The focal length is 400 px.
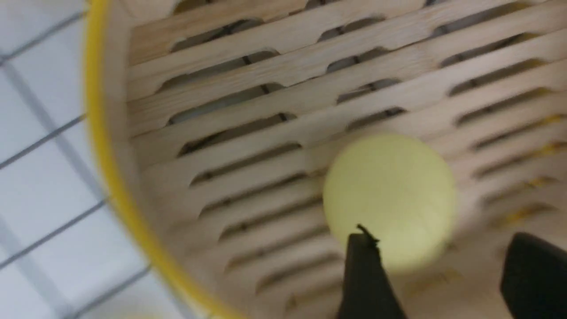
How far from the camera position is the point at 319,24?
0.564 feet

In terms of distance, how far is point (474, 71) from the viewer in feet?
0.584

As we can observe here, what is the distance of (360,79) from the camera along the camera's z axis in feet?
0.566

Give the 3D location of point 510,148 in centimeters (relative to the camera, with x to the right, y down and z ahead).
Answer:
(10.2, -0.7, 18.3)

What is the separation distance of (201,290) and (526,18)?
0.182 meters

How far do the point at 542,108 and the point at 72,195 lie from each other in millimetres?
223

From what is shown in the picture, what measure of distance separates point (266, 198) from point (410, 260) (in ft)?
0.205

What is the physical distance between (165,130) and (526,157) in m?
0.161

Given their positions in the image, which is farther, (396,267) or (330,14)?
(330,14)

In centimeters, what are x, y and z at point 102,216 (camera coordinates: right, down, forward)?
(-8.8, 2.5, 19.3)

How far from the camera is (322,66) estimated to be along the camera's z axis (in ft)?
0.566

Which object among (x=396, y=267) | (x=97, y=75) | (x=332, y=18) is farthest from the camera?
(x=332, y=18)

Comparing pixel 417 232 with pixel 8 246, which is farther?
pixel 8 246

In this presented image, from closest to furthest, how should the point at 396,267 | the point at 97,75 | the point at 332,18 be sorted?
the point at 97,75, the point at 396,267, the point at 332,18

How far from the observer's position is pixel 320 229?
0.175 m

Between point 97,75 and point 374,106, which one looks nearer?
point 97,75

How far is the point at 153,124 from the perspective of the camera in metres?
0.161

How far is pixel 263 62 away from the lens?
6.67 inches

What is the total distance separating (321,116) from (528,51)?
0.099 metres

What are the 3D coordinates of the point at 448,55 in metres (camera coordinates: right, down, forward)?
(0.071, -0.048, 0.176)

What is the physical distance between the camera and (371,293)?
0.088 metres

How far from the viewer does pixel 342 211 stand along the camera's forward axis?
14.6 centimetres
